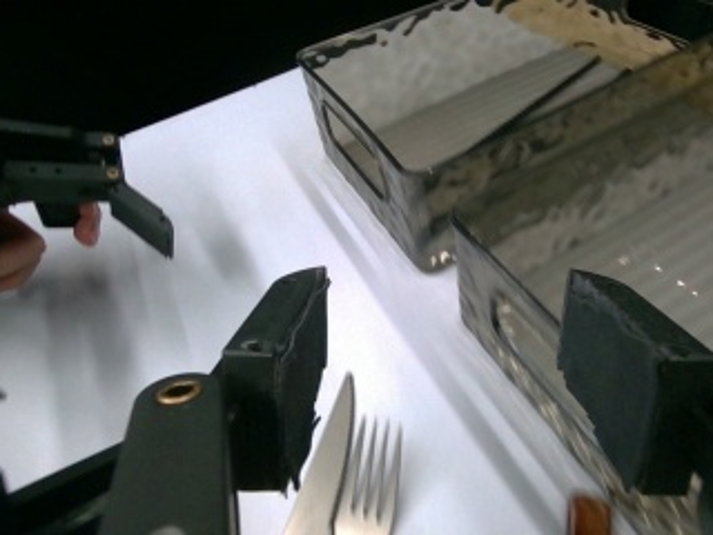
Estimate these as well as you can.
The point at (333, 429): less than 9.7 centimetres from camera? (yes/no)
No.
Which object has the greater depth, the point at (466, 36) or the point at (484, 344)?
The point at (466, 36).
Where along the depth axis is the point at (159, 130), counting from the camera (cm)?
Approx. 45.0 centimetres.
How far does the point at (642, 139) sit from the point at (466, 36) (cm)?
Approx. 18.0 centimetres.
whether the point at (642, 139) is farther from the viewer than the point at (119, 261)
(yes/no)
No.
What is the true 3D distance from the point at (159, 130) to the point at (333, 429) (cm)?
Approx. 34.1 centimetres.
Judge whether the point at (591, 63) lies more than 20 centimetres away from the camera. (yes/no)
Yes.
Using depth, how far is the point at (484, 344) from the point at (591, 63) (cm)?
Approx. 28.4 centimetres.
